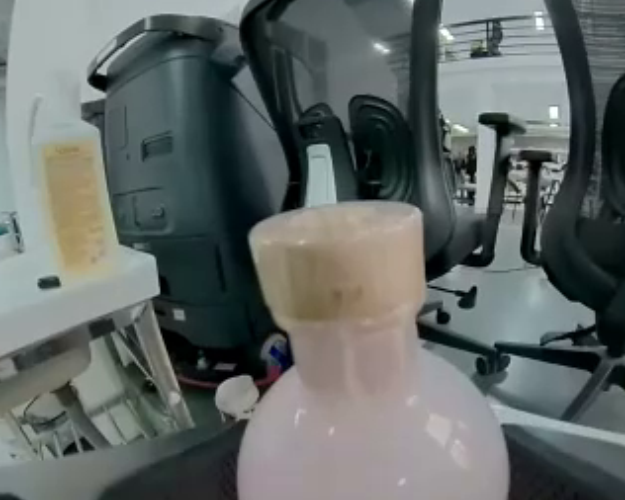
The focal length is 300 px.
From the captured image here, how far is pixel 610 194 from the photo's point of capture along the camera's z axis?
1.083ft

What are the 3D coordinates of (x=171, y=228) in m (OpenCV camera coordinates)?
(-0.371, -0.060, 0.775)

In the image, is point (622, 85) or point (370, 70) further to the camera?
point (370, 70)

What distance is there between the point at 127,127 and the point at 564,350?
4.236 ft

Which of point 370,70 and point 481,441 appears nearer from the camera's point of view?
point 481,441

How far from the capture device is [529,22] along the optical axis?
347.0 cm

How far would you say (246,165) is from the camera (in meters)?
0.814

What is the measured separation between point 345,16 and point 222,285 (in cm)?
67.2

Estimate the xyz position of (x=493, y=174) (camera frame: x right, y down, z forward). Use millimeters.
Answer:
(421, -189, 621)

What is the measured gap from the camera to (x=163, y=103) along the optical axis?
712 millimetres

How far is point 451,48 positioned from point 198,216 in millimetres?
5711

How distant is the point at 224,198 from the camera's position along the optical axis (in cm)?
77.4

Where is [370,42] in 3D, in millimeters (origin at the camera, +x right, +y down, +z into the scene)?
(92, -382, 487)

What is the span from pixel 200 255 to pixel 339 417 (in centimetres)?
77.7

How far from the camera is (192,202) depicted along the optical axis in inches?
29.57

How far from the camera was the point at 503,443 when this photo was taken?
5.8 centimetres

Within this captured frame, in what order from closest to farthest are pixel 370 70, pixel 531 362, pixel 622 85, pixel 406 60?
pixel 622 85 < pixel 406 60 < pixel 370 70 < pixel 531 362

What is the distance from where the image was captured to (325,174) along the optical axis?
594 millimetres

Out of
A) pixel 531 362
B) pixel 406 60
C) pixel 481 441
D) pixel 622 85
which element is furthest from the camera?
pixel 531 362

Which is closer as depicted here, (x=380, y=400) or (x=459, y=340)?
(x=380, y=400)

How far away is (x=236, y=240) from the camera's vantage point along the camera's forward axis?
0.804 metres

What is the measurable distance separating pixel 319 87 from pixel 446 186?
348mm

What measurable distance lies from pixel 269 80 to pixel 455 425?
31.94 inches
